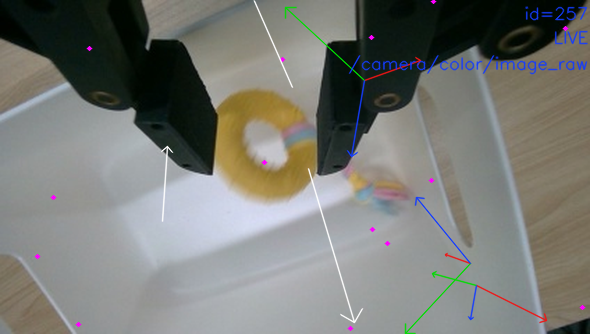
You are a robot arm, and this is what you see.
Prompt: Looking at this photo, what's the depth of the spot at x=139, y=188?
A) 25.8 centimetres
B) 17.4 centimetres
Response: A

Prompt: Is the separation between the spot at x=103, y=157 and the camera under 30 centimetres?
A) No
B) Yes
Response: B

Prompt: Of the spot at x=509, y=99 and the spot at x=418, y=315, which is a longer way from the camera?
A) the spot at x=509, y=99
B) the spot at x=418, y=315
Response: A

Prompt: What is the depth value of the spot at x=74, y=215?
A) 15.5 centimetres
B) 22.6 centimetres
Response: B

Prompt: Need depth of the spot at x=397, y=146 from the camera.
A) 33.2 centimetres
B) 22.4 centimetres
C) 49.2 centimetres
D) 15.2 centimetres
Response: B

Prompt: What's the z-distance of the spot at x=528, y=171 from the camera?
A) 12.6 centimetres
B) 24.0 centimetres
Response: B

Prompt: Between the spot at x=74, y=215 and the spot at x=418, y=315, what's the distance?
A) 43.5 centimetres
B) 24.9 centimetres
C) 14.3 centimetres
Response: B

